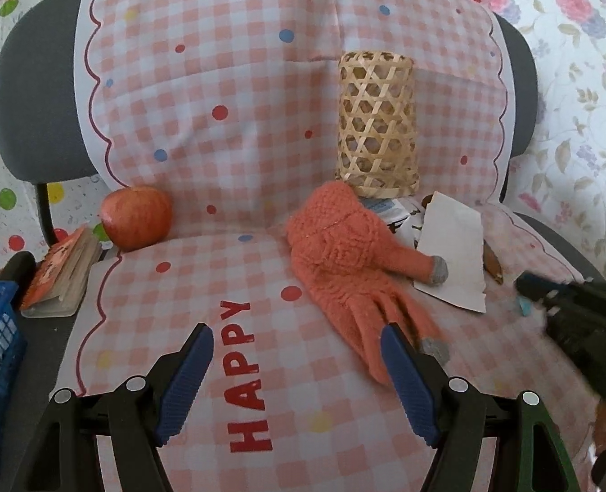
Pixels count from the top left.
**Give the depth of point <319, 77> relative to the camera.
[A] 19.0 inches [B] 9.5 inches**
[B] 9.5 inches

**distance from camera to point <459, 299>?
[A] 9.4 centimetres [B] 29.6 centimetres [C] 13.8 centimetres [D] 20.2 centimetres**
[D] 20.2 centimetres

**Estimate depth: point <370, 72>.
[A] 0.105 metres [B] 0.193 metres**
[B] 0.193 metres

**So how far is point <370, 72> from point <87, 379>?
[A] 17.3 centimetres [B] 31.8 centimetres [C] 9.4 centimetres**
[B] 31.8 centimetres

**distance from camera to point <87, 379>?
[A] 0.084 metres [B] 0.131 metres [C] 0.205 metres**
[B] 0.131 metres

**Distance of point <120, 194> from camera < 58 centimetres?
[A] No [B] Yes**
[B] Yes

